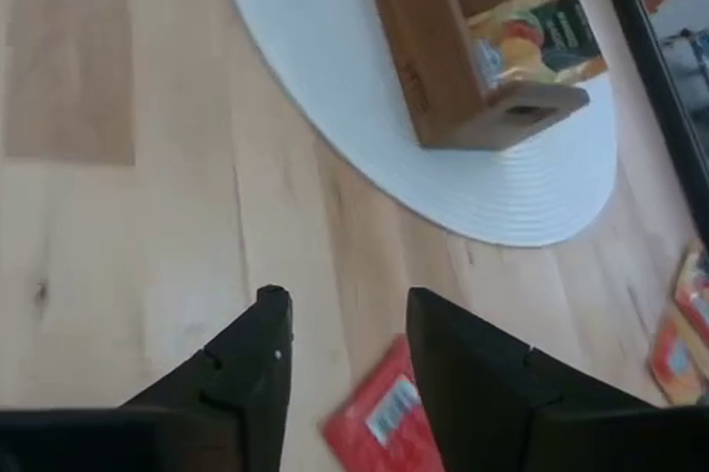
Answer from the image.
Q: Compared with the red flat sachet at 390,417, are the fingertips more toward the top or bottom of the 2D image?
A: The fingertips are closer to the top edge than the red flat sachet at 390,417.
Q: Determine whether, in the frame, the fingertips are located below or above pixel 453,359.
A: In the frame, the fingertips are above pixel 453,359.
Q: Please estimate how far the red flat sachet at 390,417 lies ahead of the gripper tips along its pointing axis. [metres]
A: 0.073 m forward.
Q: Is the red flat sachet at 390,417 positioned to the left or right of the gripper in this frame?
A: Should be right.
